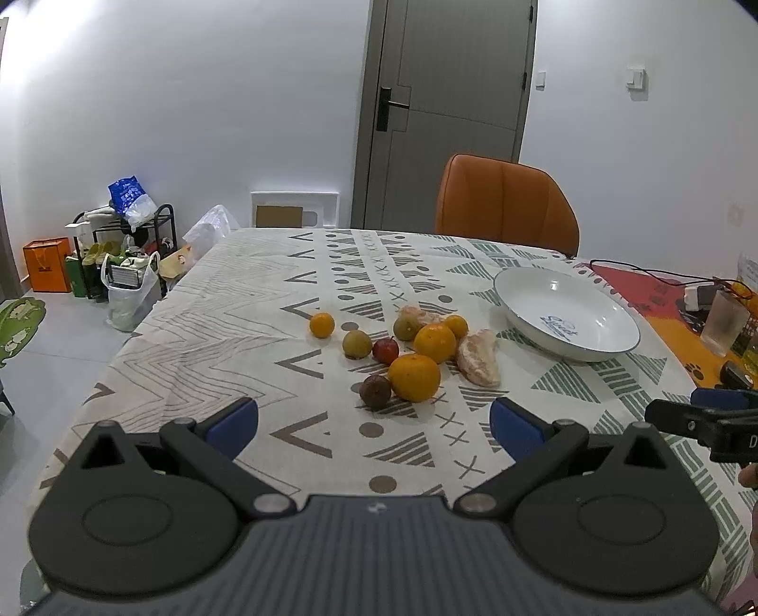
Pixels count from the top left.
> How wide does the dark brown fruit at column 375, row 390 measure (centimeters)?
roughly 2.6 centimeters
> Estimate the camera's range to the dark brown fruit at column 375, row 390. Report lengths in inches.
Somewhere near 10.7 inches.
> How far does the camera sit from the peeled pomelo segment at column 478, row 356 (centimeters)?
The camera is 32.2 centimeters from the peeled pomelo segment at column 478, row 356.
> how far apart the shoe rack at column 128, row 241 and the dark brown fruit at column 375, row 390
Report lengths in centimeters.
approx 188.6 centimeters
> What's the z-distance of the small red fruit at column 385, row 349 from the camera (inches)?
12.7 inches from the camera.
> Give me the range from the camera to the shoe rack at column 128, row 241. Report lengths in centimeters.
The camera is 152.5 centimeters from the shoe rack at column 128, row 241.
